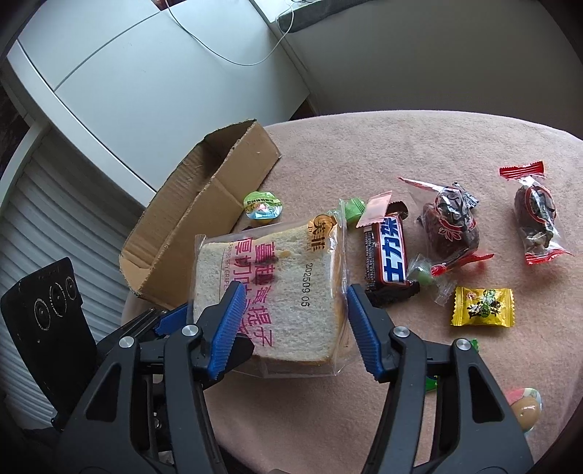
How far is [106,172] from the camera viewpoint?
29.4cm

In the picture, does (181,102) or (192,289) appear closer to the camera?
(192,289)

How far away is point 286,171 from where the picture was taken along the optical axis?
0.270 meters

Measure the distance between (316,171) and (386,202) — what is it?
0.337 ft

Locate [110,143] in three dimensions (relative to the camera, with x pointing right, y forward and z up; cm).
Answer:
(-34.1, 29.3, 16.2)

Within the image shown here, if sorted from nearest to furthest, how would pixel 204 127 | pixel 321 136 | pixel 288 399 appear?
pixel 288 399 < pixel 321 136 < pixel 204 127

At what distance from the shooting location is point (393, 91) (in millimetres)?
545

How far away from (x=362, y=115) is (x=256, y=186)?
170 mm

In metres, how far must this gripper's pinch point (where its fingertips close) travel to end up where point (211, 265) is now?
0.059

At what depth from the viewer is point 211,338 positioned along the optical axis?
0.236ft

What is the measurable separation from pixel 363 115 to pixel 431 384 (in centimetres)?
29.8

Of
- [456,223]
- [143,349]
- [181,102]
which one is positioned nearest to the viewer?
[143,349]

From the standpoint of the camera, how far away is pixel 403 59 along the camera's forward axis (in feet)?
1.424

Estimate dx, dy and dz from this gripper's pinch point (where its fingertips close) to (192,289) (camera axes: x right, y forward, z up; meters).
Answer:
(-0.073, 0.017, -0.006)

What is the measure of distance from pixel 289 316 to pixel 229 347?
35 millimetres

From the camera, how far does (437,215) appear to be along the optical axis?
4.51 inches

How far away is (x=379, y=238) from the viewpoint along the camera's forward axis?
14.6 cm

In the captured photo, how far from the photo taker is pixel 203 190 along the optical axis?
0.701ft

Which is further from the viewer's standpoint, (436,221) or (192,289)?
(192,289)

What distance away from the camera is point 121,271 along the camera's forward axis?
228 millimetres

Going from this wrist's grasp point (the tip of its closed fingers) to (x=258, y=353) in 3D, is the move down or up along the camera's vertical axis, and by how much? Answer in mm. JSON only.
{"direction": "down", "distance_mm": 29}

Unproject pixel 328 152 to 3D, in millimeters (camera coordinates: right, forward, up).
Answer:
(43, 252, 92)

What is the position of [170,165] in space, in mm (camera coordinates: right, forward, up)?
(-255, 407, 135)

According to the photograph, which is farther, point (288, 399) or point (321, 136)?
point (321, 136)

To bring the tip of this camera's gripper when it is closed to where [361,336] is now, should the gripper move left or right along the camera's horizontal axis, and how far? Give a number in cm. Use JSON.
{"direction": "right", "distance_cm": 2.8}

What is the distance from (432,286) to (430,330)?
0.028 m

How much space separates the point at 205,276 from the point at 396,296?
12.8 centimetres
